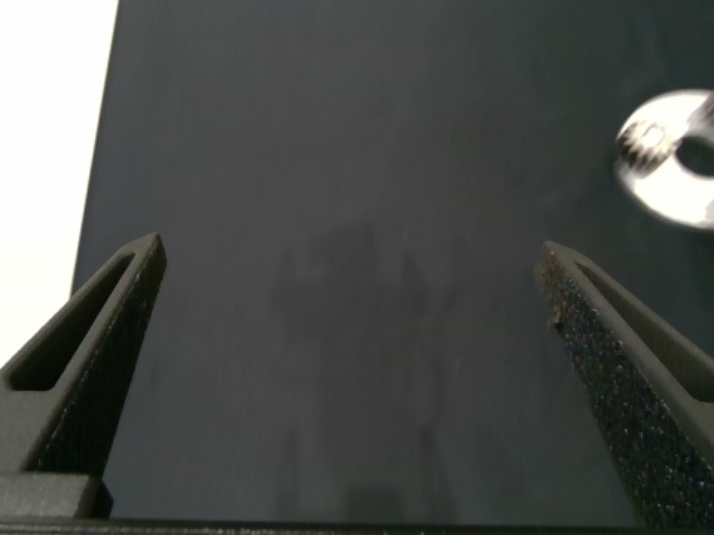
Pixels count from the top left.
I'm wondering whether the small silver-grey toothed metal gear @ <646, 141> is less wide than 1 inch.
no
